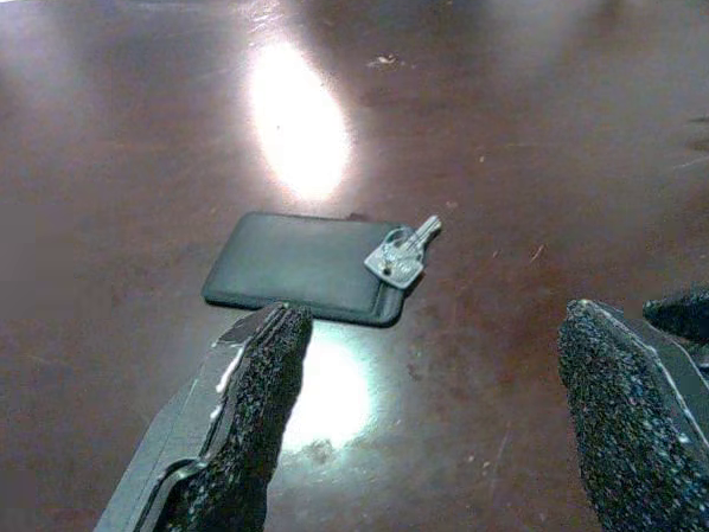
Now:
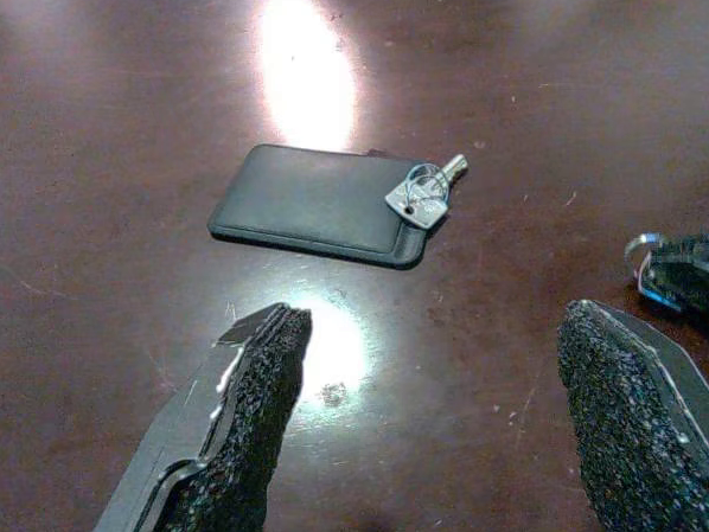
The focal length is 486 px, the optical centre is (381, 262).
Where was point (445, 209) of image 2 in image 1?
[420, 268]
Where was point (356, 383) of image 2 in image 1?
[341, 439]
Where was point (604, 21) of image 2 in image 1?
[564, 82]
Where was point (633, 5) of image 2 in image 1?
[590, 65]
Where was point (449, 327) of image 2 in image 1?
[427, 382]
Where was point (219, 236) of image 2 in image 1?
[213, 302]
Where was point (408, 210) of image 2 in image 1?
[386, 271]
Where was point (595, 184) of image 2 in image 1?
[559, 238]
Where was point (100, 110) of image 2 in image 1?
[100, 184]
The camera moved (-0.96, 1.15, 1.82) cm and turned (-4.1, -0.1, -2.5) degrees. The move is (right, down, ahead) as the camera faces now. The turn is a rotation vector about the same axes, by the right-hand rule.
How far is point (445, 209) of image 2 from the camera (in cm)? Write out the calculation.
In image 1: (420, 268)
Lens distortion: small
With the camera's turn undone = (420, 268) rotated by (4.1, 0.1, 2.5) degrees = (421, 235)
Shift in y = 235 - 209 = 26 px
Pixels from centre = 235 - 262 = -27 px
Depth = (focal length · move down - pixels from centre · move ahead) / shift = (486 · 1.15 - (-27) · 1.82) / 26 = (558.9 - (-49.14)) / 26 = 608.04 / 26 = 23.4 cm
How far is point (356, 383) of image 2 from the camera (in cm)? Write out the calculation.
In image 1: (341, 439)
Lens distortion: small
With the camera's turn undone = (341, 439) rotated by (4.1, 0.1, 2.5) degrees = (336, 399)
Shift in x = 336 - 356 = -20 px
Pixels from centre = 336 - 381 = -45 px
Depth = (focal length · move right - pixels from centre · move ahead) / shift = (486 · (-0.96) - (-45) · 1.82) / (-20) = (-466.56 - (-81.9)) / (-20) = -384.66 / (-20) = 19.2 cm
